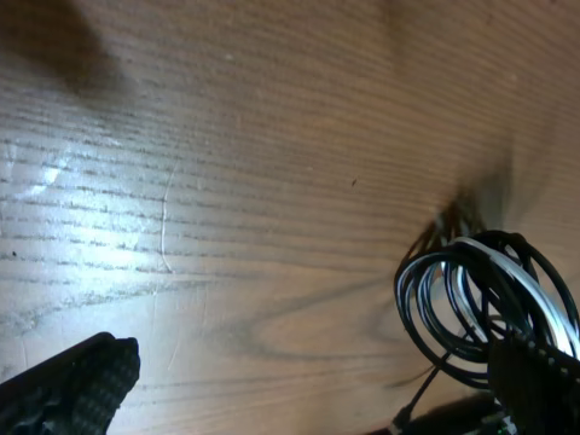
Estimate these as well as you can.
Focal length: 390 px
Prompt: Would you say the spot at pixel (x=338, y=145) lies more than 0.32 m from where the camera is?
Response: no

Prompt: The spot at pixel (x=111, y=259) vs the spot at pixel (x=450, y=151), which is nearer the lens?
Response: spot at pixel (x=111, y=259)

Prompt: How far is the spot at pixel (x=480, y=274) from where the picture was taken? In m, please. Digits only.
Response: 0.204

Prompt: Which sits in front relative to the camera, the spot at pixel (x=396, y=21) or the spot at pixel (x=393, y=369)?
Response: spot at pixel (x=396, y=21)

